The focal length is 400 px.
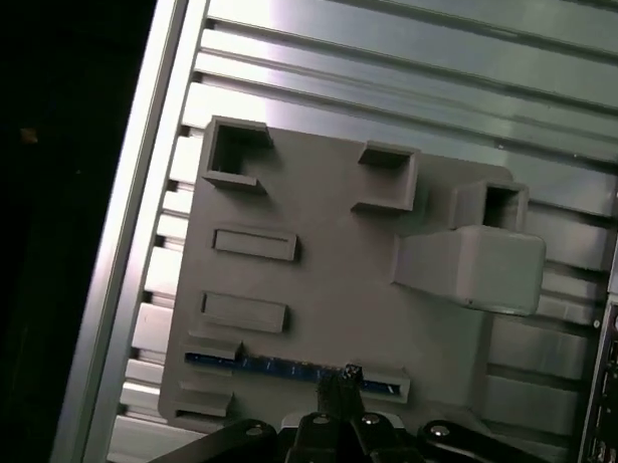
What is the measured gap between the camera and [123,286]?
0.903 feet

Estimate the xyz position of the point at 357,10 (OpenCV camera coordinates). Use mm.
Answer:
(35, -159, 285)

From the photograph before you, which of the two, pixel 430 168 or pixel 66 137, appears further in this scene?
pixel 66 137

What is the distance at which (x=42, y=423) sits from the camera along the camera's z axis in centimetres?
101.6

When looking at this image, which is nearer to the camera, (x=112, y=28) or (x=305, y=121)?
(x=305, y=121)

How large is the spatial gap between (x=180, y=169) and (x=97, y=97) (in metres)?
0.965

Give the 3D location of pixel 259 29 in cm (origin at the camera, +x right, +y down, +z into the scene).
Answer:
(-3.5, -14.4, 28.5)

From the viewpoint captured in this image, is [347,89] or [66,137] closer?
[347,89]

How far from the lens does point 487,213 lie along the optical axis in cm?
26.6

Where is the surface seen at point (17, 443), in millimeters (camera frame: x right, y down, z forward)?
(-748, 545, 1013)

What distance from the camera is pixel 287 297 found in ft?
0.883

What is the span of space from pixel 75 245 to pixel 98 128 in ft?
1.038

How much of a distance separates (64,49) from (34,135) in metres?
0.243

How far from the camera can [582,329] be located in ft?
0.919

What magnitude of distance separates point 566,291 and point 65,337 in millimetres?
1129

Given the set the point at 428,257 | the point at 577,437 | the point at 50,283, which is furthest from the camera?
the point at 50,283

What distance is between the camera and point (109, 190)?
41.18 inches

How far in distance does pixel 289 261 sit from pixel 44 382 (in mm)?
1072

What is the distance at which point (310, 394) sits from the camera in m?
0.267

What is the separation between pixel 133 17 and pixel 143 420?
1125 millimetres

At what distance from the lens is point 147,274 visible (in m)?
0.277

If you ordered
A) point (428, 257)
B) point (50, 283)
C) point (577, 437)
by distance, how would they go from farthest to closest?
point (50, 283) → point (577, 437) → point (428, 257)

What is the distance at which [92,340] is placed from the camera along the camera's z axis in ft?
0.891
